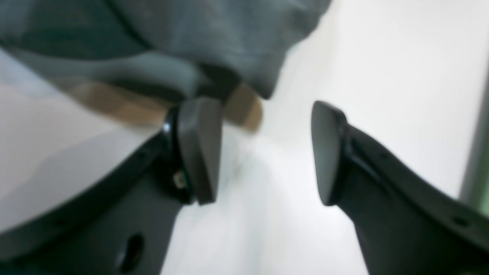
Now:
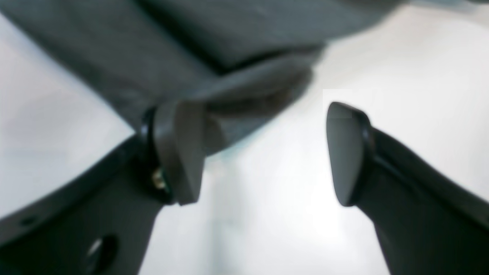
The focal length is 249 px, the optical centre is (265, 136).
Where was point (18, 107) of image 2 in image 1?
out of view
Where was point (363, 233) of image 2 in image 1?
[337, 65]
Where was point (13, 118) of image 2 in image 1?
out of view
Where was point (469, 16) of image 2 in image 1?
out of view
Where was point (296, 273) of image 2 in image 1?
[273, 120]
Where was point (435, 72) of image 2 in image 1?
out of view
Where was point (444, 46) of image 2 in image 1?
out of view
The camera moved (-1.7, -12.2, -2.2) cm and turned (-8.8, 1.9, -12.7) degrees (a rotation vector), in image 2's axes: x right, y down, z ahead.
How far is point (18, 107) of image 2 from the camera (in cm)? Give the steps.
Match in image 1: out of view, so can't triangulate
Estimated depth ≈ 11.6 cm
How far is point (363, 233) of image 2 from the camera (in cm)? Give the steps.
Match in image 1: (337, 65)
Lens distortion: small
With the camera's turn undone = (337, 65) rotated by (8.8, -1.9, 12.7) degrees = (350, 41)
Parallax in y = 41 - 233 = -192 px
Pixels from centre = 41 - 136 = -95 px
Depth = (focal length × move down - pixels from centre × move ahead) / parallax = (249 × (-12.2) - (-95) × (-2.2)) / (-192) = (-3037.8 - 209) / (-192) = -3246.8 / (-192) = 16.9 cm
